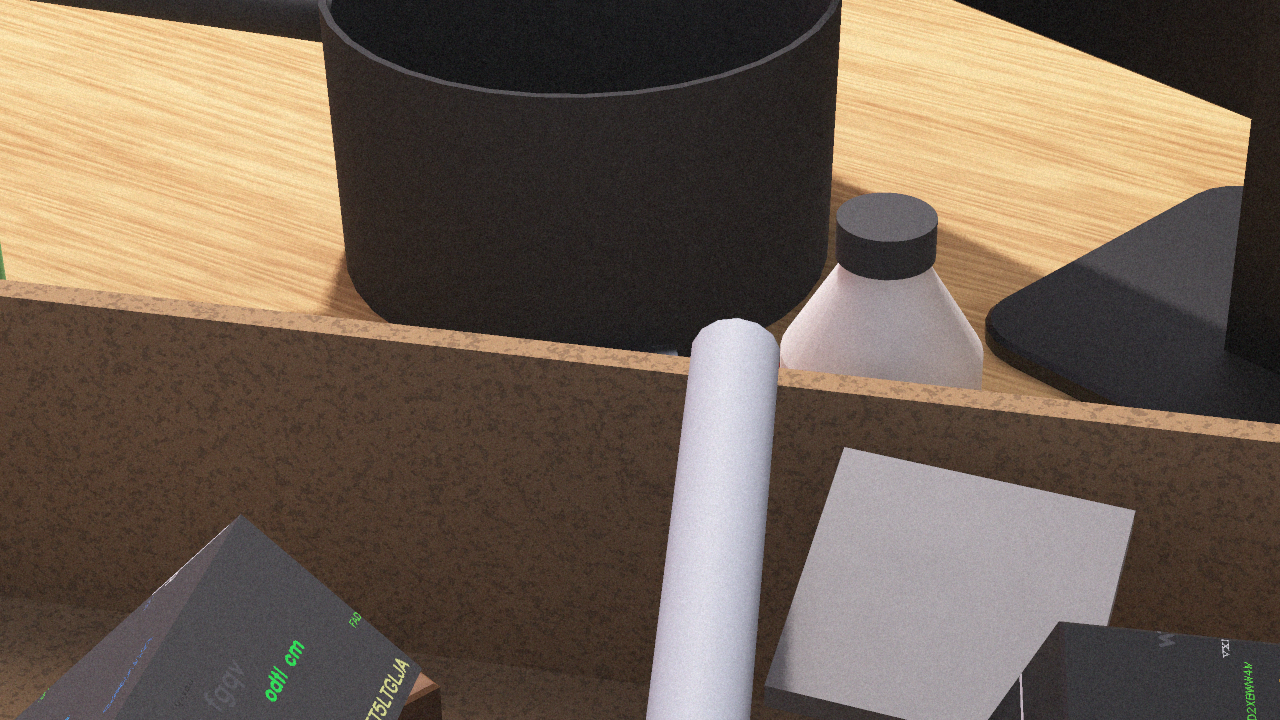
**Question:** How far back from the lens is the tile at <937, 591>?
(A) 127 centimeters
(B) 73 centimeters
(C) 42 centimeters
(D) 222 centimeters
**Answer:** (B) 73 centimeters

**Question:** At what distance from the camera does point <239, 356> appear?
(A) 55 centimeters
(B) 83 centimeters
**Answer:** (B) 83 centimeters

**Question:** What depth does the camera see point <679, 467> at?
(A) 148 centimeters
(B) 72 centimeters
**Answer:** (B) 72 centimeters

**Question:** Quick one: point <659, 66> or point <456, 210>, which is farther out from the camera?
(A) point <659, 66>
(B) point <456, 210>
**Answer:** (A) point <659, 66>

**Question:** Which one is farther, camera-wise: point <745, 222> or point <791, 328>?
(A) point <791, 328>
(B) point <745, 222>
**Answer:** (B) point <745, 222>

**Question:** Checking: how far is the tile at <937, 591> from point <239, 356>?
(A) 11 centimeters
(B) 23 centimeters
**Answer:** (B) 23 centimeters

